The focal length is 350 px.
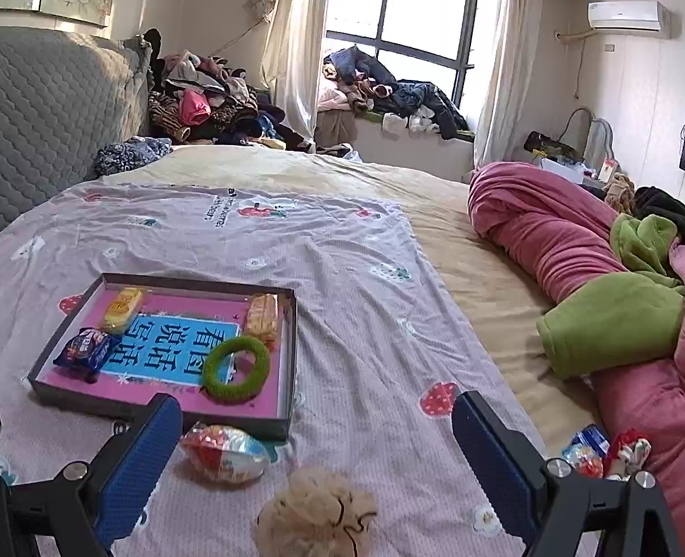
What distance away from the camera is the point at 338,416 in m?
0.349

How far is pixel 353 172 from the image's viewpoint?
1.381m

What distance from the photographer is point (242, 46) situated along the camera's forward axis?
6.879 ft

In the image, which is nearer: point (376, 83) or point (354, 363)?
point (354, 363)

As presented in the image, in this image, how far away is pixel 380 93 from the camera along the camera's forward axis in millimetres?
2607

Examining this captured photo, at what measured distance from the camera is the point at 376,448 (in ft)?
1.039

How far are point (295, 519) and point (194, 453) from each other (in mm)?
98

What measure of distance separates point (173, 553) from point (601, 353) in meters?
0.551

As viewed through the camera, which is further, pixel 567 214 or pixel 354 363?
pixel 567 214

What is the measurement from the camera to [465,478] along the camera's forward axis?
0.289m

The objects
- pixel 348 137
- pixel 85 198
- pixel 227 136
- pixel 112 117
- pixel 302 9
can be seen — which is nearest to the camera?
pixel 85 198

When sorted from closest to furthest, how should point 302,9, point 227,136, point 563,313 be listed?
point 563,313, point 227,136, point 302,9

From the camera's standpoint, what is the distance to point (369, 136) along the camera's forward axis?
268.0 cm

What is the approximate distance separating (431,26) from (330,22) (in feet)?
3.302

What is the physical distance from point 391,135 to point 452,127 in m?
0.545

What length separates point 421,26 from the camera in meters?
2.784

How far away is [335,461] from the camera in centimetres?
29.6

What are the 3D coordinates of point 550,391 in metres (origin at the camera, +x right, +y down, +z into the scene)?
(0.311, 0.160, 0.435)

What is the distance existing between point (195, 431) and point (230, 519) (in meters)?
0.080

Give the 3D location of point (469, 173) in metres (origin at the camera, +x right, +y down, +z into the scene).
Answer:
(1.090, -0.901, 2.775)

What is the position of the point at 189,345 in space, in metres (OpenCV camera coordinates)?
(-0.189, 0.082, 0.399)

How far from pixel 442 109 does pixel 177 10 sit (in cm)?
228.4

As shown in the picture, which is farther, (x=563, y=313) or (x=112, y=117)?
(x=112, y=117)
